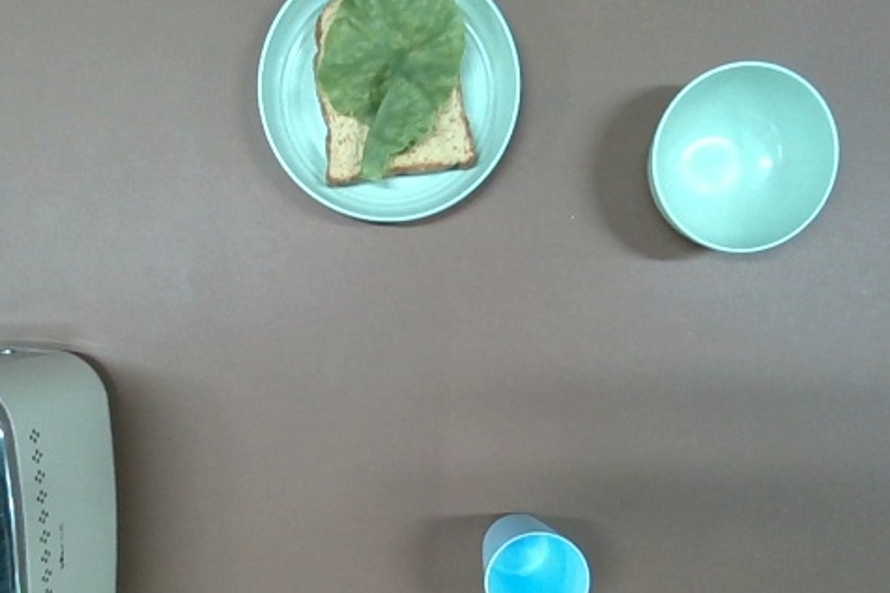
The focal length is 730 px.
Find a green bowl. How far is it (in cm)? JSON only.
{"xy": [746, 143], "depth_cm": 55.7}
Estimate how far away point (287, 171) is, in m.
0.576
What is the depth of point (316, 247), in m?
0.584
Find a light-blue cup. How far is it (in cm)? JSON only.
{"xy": [533, 571], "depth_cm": 58.5}
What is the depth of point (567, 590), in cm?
54.6
